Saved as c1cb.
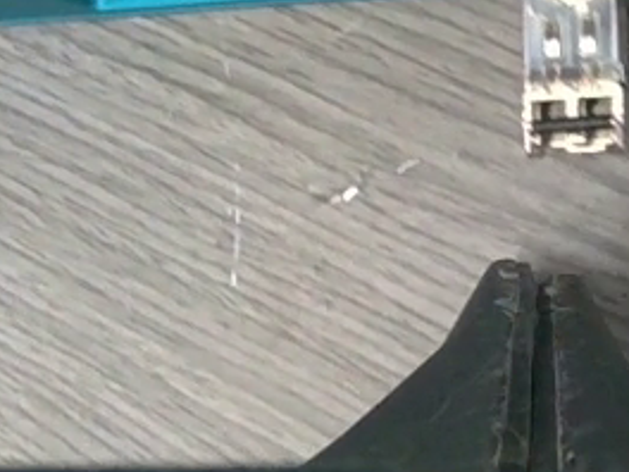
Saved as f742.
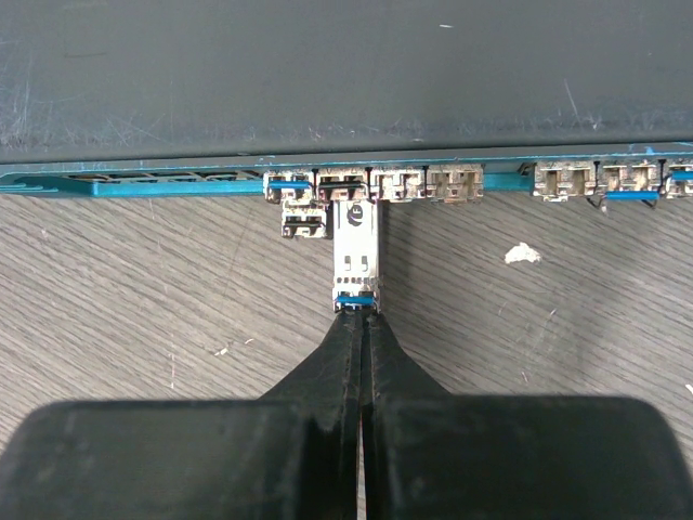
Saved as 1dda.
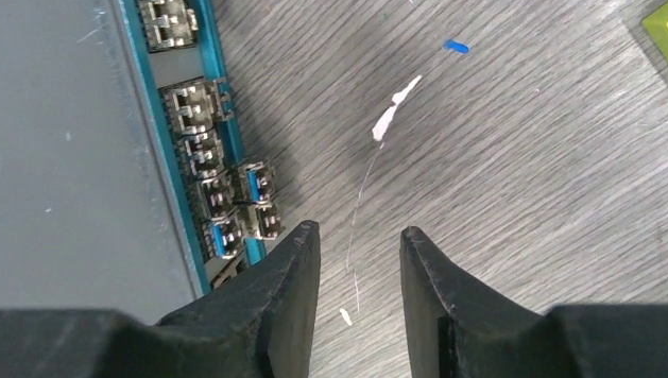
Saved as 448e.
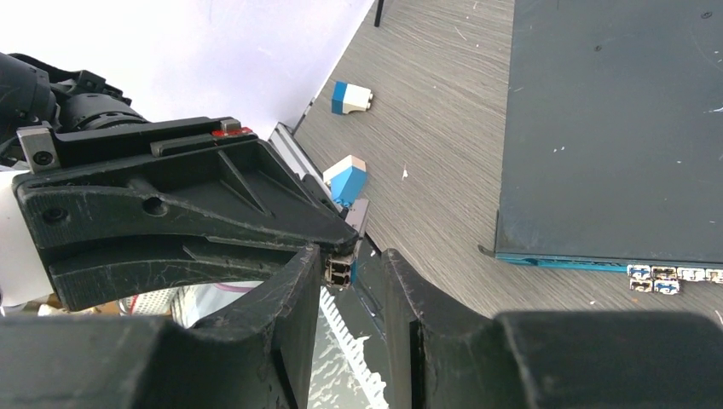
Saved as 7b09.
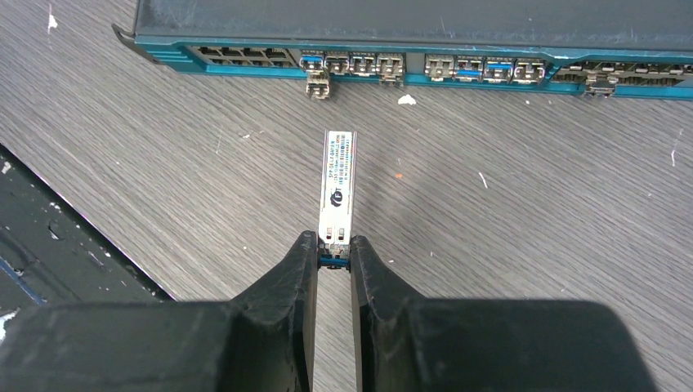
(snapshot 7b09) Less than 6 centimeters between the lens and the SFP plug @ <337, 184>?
no

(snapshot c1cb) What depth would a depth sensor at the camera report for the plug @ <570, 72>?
Estimated at 13.5 centimeters.

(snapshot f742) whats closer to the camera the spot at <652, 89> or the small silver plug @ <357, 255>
Pretty sure it's the spot at <652, 89>.

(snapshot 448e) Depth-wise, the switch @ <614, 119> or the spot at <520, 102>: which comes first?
The switch @ <614, 119> is in front.

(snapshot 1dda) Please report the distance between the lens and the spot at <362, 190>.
I'd estimate 16.7 centimeters.

